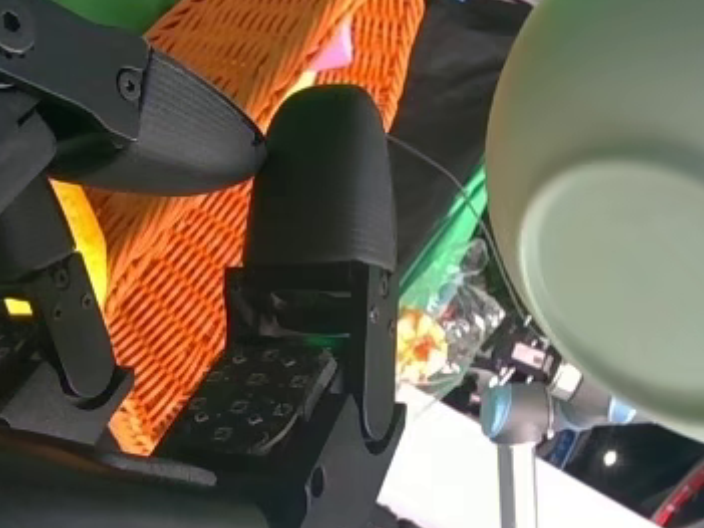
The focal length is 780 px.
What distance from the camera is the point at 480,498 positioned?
197.4cm

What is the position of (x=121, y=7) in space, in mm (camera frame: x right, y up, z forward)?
(-107, 118, 361)

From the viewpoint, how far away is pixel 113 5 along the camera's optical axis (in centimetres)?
35.4

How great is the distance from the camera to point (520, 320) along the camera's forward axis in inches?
50.44

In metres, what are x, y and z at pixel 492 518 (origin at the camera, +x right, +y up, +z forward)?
(0.350, -0.639, 1.946)

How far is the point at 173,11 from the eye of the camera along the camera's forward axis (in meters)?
0.392

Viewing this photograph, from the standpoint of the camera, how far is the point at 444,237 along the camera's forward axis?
1.128m

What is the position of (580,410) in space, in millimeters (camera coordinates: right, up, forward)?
(373, -242, 1301)

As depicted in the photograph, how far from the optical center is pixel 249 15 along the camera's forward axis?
1.182 feet

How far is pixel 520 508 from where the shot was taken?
1.638m

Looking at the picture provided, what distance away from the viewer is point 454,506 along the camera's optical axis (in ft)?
6.436

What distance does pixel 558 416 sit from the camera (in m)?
1.518
